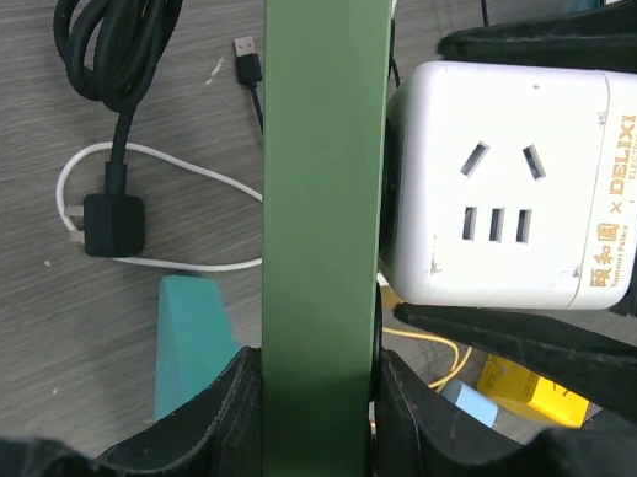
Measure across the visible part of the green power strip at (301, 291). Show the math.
Actual span ≈ 2.7 cm
Edges: (262, 291), (374, 293)
Apparent span = √((374 - 262)² + (293 - 291)²) = 112 px
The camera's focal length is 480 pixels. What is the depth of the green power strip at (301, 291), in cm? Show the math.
Depth = focal length · actual span / apparent span = 480 · 2.7 / 112 = 11.6 cm
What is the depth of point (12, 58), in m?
0.267
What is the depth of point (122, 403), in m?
0.288
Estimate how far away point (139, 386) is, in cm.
29.2
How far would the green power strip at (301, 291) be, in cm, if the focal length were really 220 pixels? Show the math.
Depth = focal length · actual span / apparent span = 220 · 2.7 / 112 = 5.3 cm
